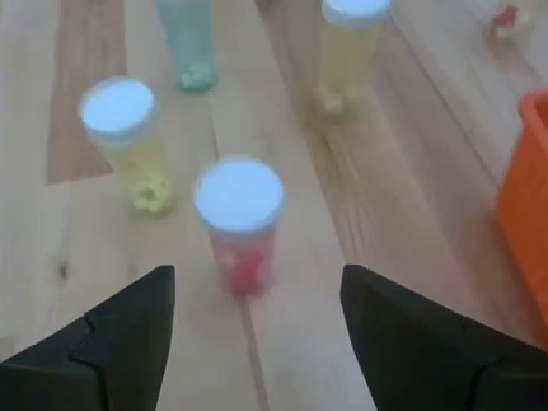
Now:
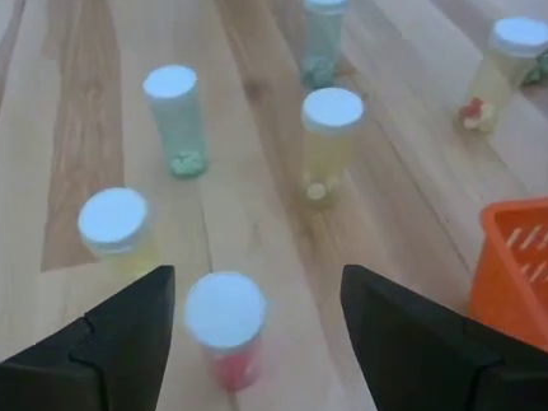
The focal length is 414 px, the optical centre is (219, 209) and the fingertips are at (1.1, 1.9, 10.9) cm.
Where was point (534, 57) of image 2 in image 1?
out of view
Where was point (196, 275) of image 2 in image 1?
[207, 167]
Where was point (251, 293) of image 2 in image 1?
[270, 181]
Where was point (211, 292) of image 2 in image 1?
[225, 178]
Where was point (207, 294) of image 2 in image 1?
[221, 181]
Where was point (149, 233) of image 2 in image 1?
[158, 129]
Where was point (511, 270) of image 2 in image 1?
out of view
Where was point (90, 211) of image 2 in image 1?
[95, 104]
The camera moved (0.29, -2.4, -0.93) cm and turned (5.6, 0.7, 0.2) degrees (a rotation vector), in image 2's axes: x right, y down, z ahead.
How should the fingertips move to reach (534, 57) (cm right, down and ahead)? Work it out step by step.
Same point in image 1: out of view, so can't triangulate
Depth by eye ≈ 20.4 cm
Right of the camera ≈ 15.8 cm
Down from the camera ≈ -7.6 cm
From the fingertips = (right, down, depth) − fingertips = (15.8, -7.6, 20.4) − (1.1, 1.9, 10.9) = (14.7, -9.5, 9.5) cm
Between the fingers? no
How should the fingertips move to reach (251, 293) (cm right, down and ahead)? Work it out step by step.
Same point in image 1: (270, 181)
Lens distortion: small
With the camera's turn undone = (270, 181) rotated by (-5.6, -0.7, -0.2) degrees = (265, 221)
Parallax in y = 221 − 293 = -72 px
Pixels from centre = 221 − 209 = 12 px
Depth = (focal length × move down − pixels from centre × move ahead) ÷ parallax = (414 × (-2.4) − 12 × (-0.93)) ÷ (-72) = (-993.6 − (-11.16)) ÷ (-72) = -982.44 ÷ (-72) = 13.6 cm
Right of the camera = (x − centre x) × depth ÷ focal length = (251 − 219) × 13.6 ÷ 414 = 1.1 cm
Down from the camera = (y − centre y) × depth ÷ focal length = (293 − 209) × 13.6 ÷ 414 = 2.8 cm
From the fingertips = (right, down, depth) − fingertips = (1.1, 2.8, 13.6) − (1.1, 1.9, 10.9) = (0.0, 0.9, 2.7) cm
Between the fingers? no
